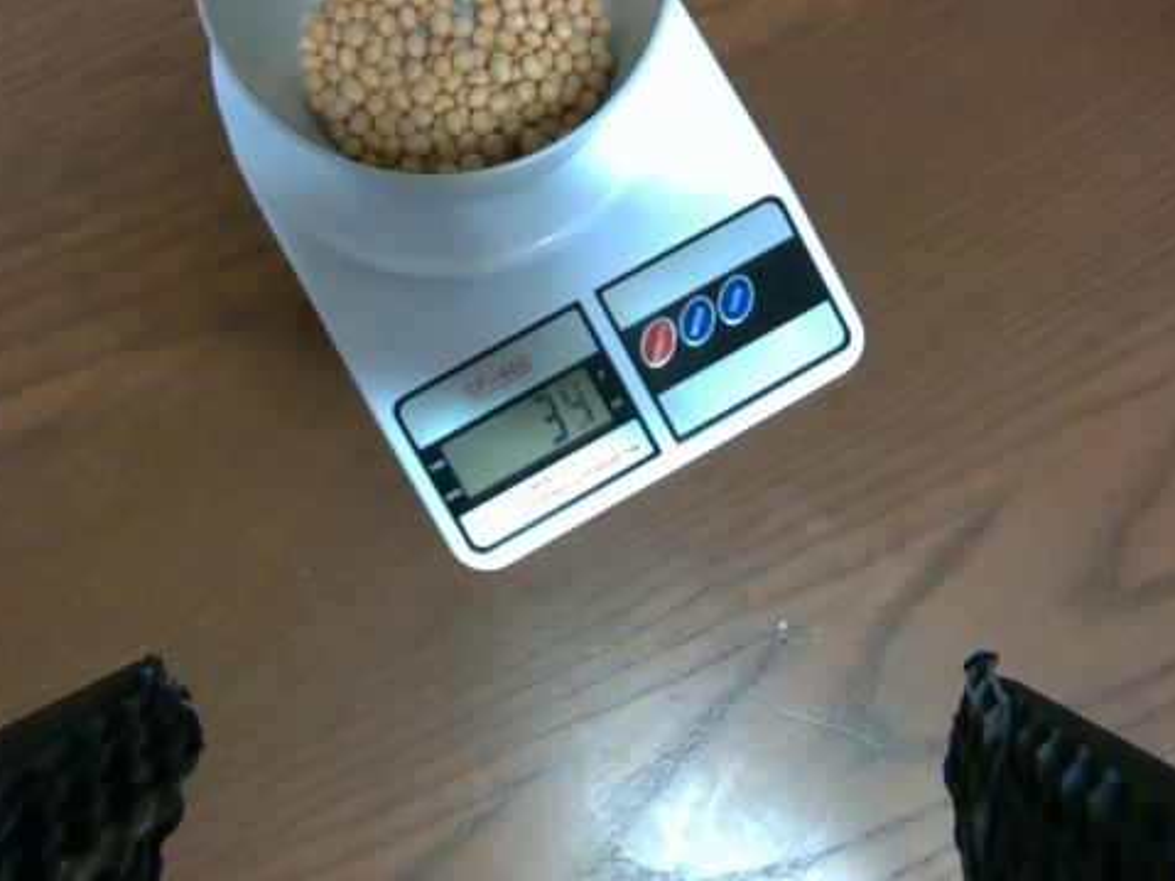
Input: Grasp planning: width of the display (millimeters)?
Output: Maybe 18 mm.
Input: How long is it, the display (millimeters)?
Output: Best guess, 51 mm.
Input: From the display at (562, 411), how far is the scale at (580, 300) (millimeters)?
Output: Approximately 35 mm.
